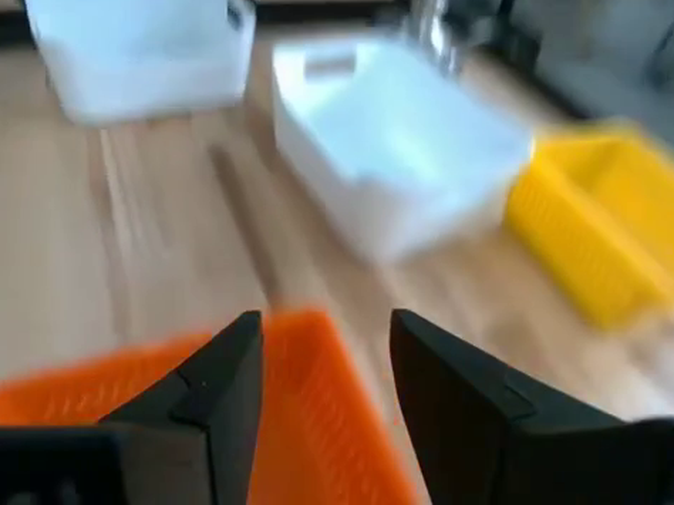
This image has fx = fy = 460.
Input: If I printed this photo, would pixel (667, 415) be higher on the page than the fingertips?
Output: No.
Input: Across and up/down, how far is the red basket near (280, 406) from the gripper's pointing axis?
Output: You'd move 16 mm left and 122 mm down.
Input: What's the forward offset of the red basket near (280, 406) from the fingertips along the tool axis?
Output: 122 mm along the approach axis.
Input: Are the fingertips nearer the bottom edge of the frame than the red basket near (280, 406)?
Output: No.
